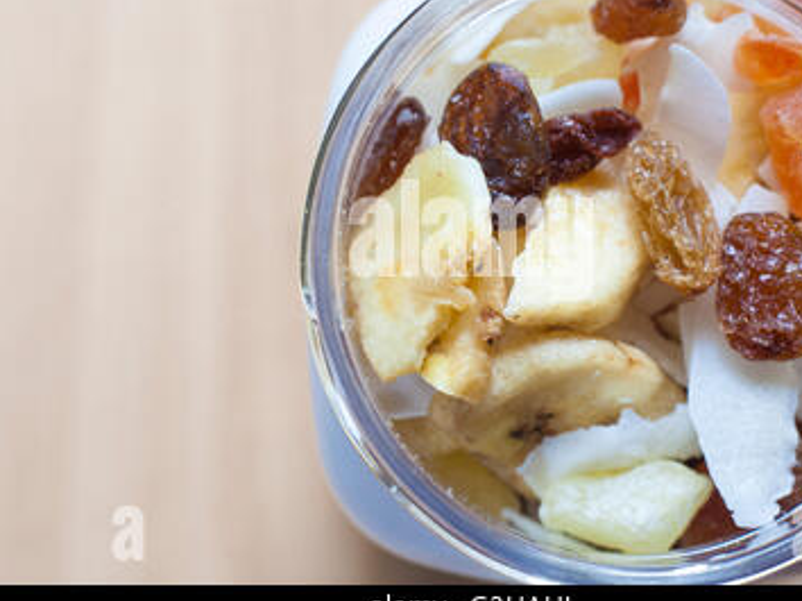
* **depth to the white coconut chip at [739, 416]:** 0.171m
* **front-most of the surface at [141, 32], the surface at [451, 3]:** The surface at [451, 3]
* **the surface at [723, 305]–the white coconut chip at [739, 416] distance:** 0.013m
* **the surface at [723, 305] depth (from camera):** 0.174m
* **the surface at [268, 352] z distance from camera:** 0.219m
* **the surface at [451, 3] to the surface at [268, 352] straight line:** 0.066m
